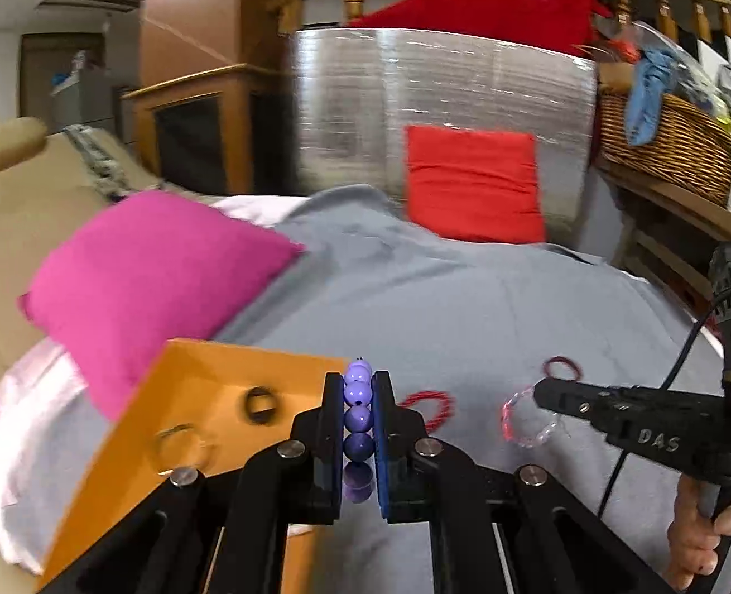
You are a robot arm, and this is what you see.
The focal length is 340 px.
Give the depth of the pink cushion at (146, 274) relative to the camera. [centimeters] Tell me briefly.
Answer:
37.1 cm or so.
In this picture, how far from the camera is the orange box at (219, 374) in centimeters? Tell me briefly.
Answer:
Roughly 34.4 cm.
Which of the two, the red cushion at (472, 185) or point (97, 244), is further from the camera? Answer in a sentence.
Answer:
The red cushion at (472, 185), it's more distant.
